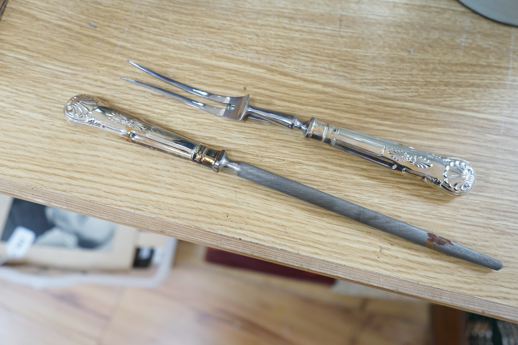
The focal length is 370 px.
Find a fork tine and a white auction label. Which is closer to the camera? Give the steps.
Fork tine: pixel (184, 86), depth ≈ 29.0 cm
White auction label: pixel (19, 242), depth ≈ 40.3 cm
Depths: 29.0 < 40.3
Closer to the camera: fork tine
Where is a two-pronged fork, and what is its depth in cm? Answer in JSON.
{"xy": [338, 138], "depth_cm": 27.3}
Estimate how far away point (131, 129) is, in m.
0.271
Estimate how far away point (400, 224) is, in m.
0.261
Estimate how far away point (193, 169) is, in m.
0.275
